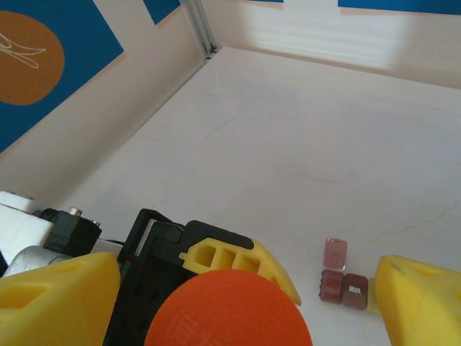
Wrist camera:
The containers @ (343,287) lie ahead of the gripper tips, along the gripper axis, by 20 cm.
Along its own axes, the gripper should go toward the containers @ (343,287) by 12 cm right and 24 cm down.
Getting the TCP in line with the cap @ (228,311) takes 1 cm left and 1 cm down.
